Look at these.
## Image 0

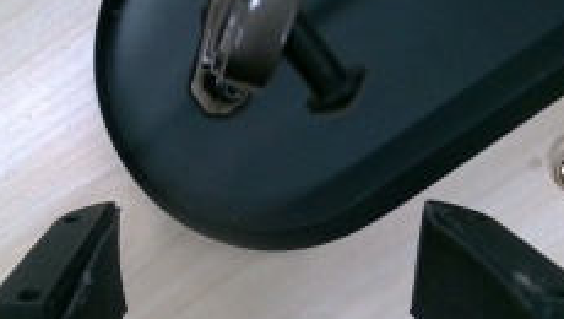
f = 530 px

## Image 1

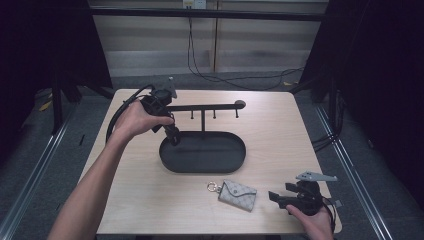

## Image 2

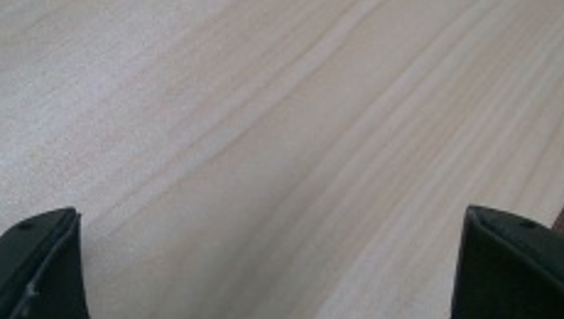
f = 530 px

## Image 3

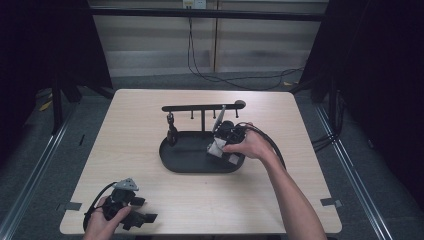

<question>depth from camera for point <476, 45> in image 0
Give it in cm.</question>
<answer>26.3 cm</answer>
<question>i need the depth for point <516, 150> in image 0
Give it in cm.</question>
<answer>27.5 cm</answer>
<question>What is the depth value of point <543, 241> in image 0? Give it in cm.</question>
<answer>28.4 cm</answer>
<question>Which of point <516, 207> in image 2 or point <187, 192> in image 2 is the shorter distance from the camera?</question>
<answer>point <187, 192> in image 2</answer>
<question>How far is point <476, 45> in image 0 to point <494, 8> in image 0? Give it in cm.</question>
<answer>1.7 cm</answer>
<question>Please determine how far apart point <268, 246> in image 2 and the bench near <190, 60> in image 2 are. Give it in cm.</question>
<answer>5.0 cm</answer>
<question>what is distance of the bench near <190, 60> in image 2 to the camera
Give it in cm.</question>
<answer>13.4 cm</answer>
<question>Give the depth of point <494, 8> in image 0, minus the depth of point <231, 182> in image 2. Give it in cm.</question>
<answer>13.5 cm</answer>
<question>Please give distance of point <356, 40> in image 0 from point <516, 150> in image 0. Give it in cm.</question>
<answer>9.7 cm</answer>
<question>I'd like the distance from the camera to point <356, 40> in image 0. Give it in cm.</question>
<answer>25.2 cm</answer>
